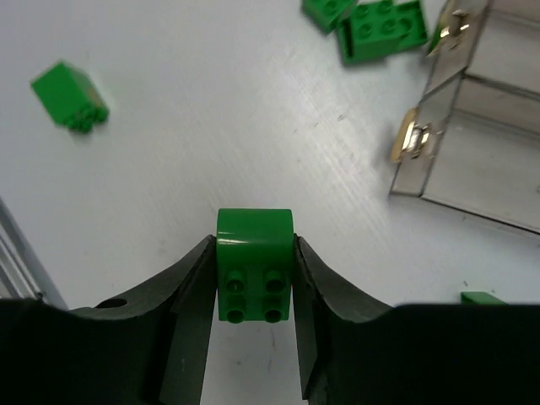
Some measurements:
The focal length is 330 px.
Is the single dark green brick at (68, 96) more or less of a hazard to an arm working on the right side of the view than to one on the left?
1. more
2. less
2. less
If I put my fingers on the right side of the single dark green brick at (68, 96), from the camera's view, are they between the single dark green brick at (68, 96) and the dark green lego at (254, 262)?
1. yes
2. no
1. yes
